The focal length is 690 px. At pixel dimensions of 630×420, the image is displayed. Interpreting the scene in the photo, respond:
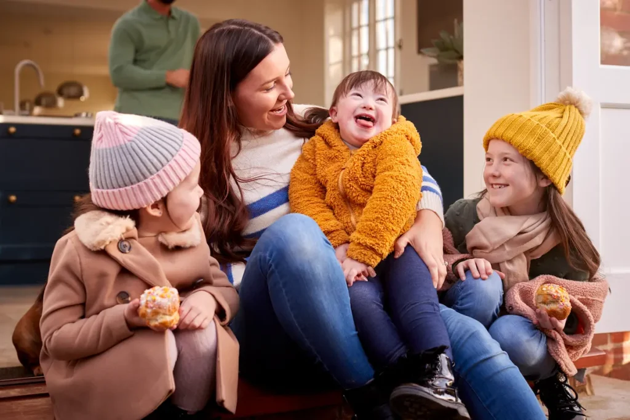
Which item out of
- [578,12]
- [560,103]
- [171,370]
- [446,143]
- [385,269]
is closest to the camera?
[171,370]

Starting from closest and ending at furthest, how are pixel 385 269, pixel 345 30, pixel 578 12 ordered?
pixel 385 269 < pixel 578 12 < pixel 345 30

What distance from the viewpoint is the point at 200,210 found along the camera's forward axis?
156 cm

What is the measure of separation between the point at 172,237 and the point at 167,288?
0.52 feet

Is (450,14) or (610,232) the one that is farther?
(450,14)

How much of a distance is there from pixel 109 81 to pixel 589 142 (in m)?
7.10

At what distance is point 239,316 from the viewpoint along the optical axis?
1.42 metres

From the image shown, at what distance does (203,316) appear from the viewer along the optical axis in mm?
1192

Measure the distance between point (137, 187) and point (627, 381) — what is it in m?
1.96

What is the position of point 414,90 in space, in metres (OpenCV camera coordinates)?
(0.62, -0.75, 4.30)

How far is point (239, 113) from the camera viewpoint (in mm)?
1649

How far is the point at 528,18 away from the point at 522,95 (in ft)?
0.90

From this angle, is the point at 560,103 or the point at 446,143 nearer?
the point at 560,103

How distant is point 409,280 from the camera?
4.42ft

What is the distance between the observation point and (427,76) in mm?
4203

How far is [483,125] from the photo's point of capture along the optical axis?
2758mm

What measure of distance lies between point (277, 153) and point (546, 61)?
115 centimetres

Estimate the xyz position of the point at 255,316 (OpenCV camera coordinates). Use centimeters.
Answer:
(-12, 21, 138)

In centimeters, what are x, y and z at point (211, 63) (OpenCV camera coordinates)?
(-24, -34, 159)

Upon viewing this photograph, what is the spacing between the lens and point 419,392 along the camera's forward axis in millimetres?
1173

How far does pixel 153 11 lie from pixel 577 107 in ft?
6.64

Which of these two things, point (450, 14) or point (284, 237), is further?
point (450, 14)

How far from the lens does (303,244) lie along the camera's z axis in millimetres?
1270
